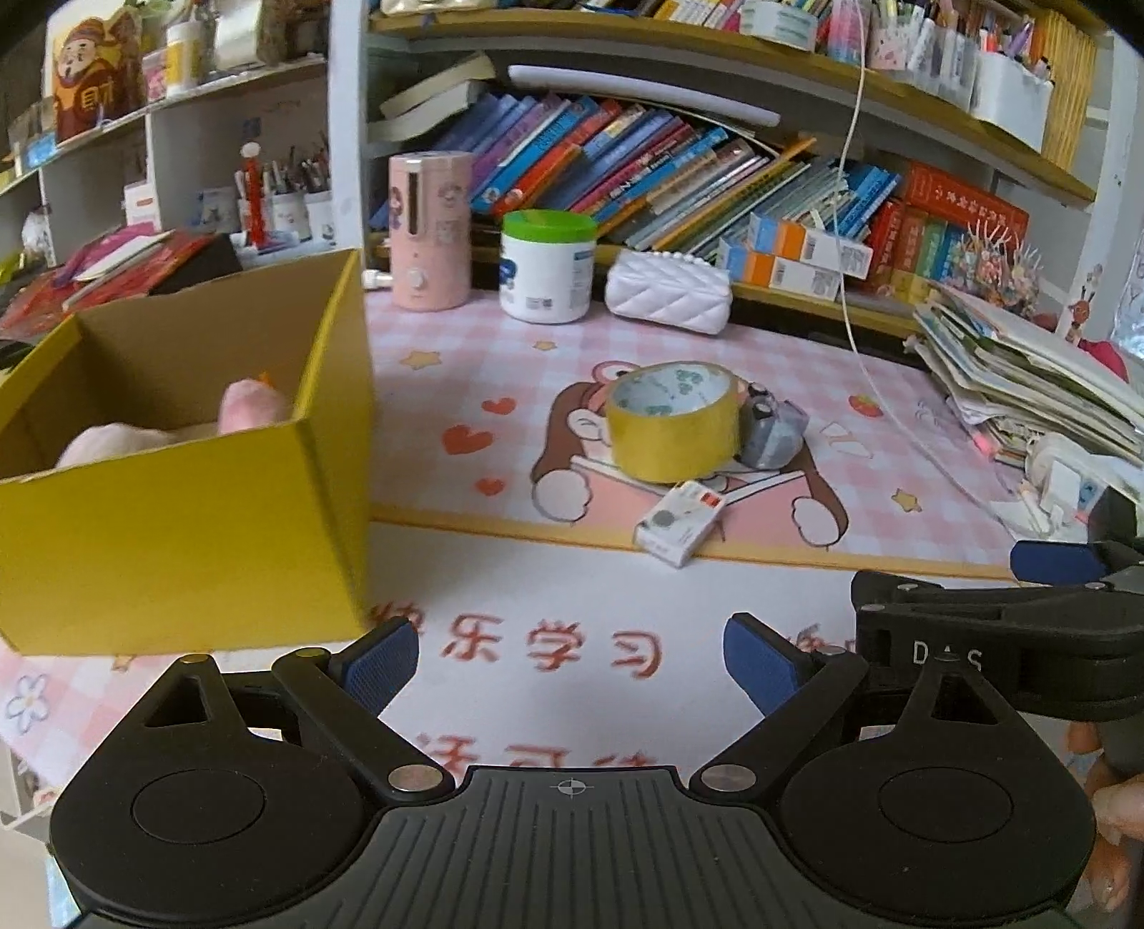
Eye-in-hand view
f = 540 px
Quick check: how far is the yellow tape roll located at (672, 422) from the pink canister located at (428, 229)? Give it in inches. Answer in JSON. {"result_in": 13.2}
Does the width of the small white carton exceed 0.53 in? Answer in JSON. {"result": true}
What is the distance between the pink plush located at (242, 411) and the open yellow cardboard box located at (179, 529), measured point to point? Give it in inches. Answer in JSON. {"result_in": 5.1}
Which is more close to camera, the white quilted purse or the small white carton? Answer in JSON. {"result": "small white carton"}
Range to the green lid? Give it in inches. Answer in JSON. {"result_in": 17.7}
